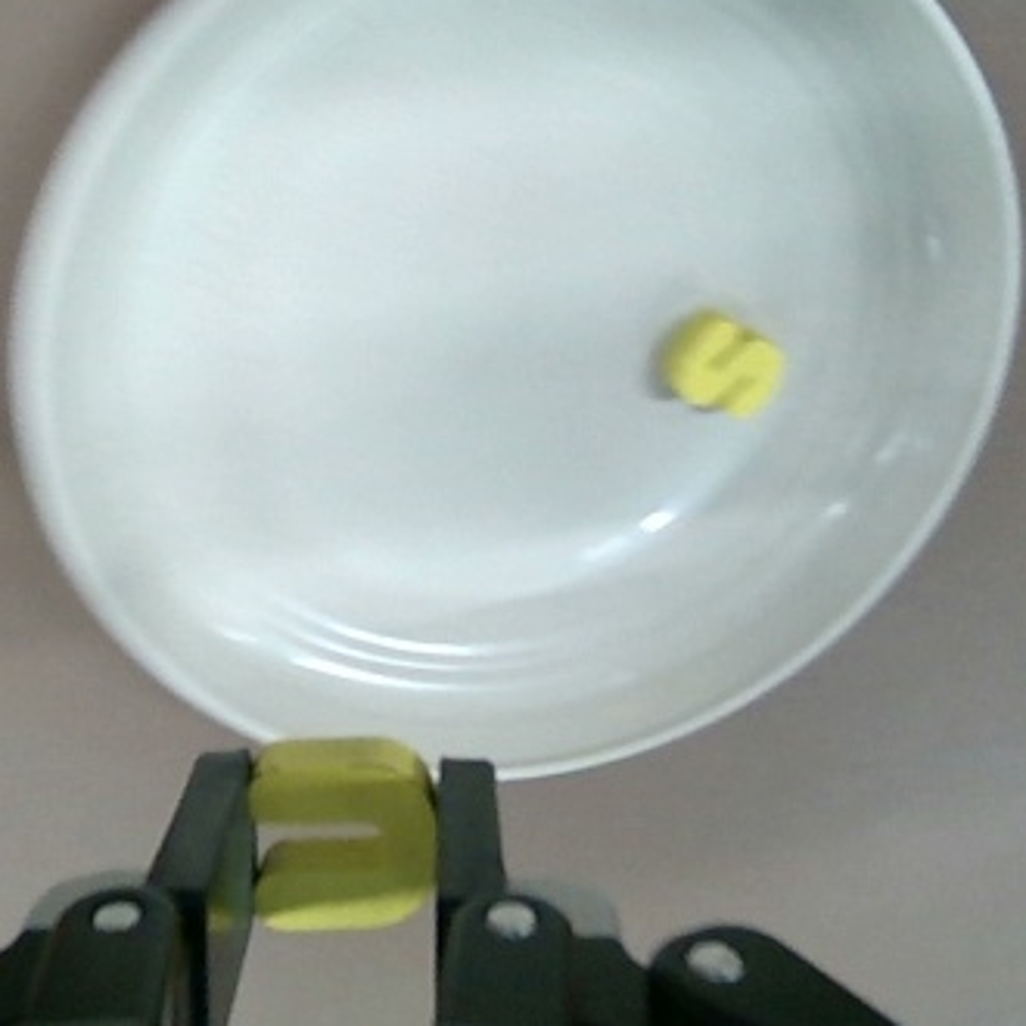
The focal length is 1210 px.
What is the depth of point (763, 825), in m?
0.33
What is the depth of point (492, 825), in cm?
13.9
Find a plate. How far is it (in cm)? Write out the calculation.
Location: (530, 101)
Endpoints: (28, 231), (1004, 365)
Size in pixels = √((1004 - 28)² + (365 - 231)²) = 985 px
True size ≈ 19.3 cm
Depth = focal length × true size / size in pixels = 1210 × 19.3 / 985 = 23.7 cm
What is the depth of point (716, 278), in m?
0.25
